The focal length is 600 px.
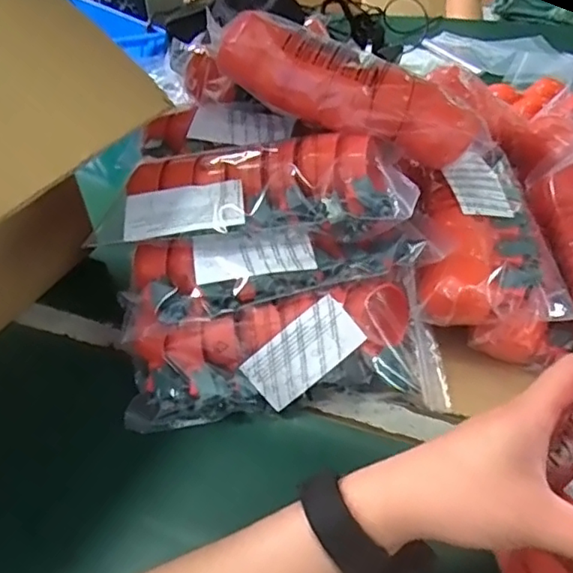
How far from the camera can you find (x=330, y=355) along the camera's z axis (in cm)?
49.4

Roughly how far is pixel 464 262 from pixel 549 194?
5.47 inches

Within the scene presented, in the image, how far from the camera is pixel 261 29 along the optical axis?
0.506 m

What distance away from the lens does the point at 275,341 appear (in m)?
0.496

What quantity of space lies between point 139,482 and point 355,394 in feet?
0.641

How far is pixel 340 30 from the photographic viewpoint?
0.962 metres

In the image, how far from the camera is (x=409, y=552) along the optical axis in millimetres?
343

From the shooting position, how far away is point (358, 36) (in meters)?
0.973

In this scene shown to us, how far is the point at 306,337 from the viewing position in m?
0.496

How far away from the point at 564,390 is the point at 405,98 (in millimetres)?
283

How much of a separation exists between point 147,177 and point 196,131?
0.301 feet

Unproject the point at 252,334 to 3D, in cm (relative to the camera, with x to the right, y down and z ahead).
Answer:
(-2.8, 4.0, 49.7)

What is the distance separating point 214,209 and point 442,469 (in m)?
0.276

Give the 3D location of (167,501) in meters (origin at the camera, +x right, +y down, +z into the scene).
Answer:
(-0.096, 0.173, 0.482)

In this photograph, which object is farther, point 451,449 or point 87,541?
point 87,541

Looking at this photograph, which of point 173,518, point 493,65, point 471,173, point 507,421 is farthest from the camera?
point 493,65

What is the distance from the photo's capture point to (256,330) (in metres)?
0.496

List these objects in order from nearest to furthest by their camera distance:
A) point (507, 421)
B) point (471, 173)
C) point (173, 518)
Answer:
point (507, 421), point (173, 518), point (471, 173)

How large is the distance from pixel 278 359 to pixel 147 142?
26.3cm

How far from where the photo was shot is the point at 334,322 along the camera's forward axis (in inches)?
19.51

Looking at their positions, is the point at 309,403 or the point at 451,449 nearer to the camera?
the point at 451,449

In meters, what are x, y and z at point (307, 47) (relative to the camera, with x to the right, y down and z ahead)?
(0.018, -0.203, 0.506)

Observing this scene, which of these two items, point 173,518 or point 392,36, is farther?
point 392,36
